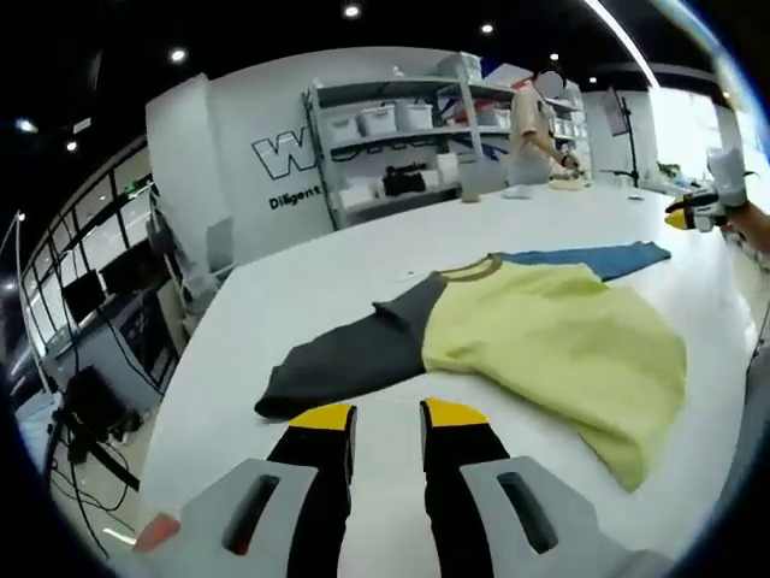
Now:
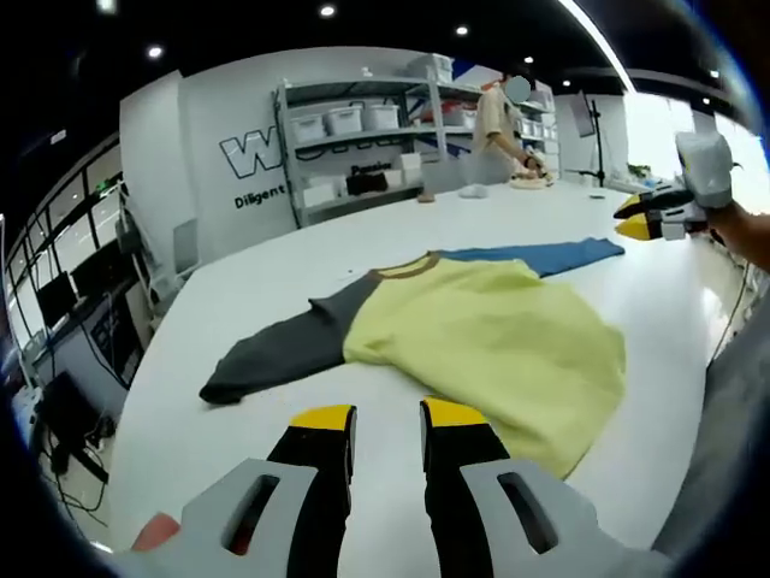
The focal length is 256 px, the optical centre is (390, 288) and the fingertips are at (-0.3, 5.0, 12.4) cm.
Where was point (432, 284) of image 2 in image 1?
[500, 288]
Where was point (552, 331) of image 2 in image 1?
[626, 337]
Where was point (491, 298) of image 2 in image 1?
[561, 303]
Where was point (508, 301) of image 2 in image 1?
[578, 306]
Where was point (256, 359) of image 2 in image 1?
[320, 368]
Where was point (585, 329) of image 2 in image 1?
[655, 334]
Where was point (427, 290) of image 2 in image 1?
[496, 294]
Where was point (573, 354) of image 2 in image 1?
[647, 360]
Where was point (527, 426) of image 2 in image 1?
[618, 432]
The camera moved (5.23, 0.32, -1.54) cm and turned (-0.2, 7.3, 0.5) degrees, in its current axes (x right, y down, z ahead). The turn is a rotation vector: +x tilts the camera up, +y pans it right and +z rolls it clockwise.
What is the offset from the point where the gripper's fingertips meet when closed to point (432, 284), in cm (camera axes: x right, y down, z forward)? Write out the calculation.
Match in image 1: (500, 288)
Lens distortion: too large to triangulate
Estimated depth ≈ 36.8 cm
Right of the camera = (x − centre x) × depth / focal length = (432 − 390) × 36.8 / 256 = 6.0 cm
Down from the camera = (y − centre y) × depth / focal length = (284 − 288) × 36.8 / 256 = -0.6 cm
Offset = (right, down, depth) − fingertips = (6.0, -0.6, 36.8) − (-0.3, 5.0, 12.4) = (6.3, -5.6, 24.4) cm
Is that point where the fingertips would close? no
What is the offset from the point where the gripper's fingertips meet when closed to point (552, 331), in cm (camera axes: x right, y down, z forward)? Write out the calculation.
Match in image 1: (626, 337)
Lens distortion: too large to triangulate
Estimated depth ≈ 21.1 cm
Right of the camera ≈ 15.9 cm
Down from the camera ≈ 4.2 cm
Offset = (right, down, depth) − fingertips = (15.9, 4.2, 21.1) − (-0.3, 5.0, 12.4) = (16.2, -0.8, 8.7) cm
Is that point where the fingertips would close? no
